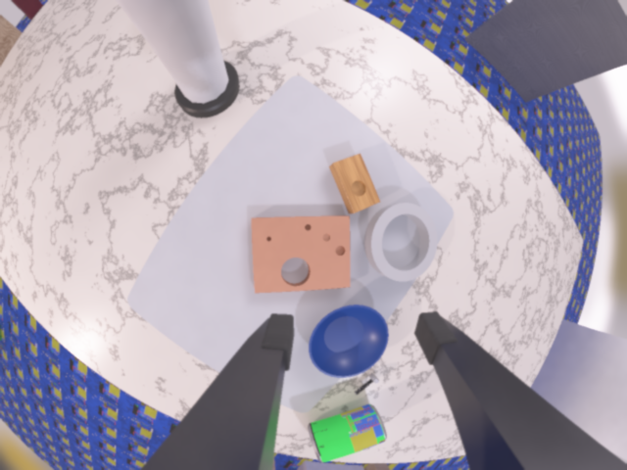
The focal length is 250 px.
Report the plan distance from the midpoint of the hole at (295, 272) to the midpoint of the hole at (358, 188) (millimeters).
128

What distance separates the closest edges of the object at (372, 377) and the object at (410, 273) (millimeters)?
153

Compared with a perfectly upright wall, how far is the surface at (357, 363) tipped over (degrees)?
36

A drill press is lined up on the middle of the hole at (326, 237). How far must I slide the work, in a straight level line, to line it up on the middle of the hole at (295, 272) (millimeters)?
56

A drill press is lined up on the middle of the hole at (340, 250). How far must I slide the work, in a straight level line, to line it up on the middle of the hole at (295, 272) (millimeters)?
61

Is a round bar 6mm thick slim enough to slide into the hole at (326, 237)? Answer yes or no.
yes

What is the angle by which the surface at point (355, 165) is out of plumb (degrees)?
90

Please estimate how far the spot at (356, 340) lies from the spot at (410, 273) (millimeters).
122

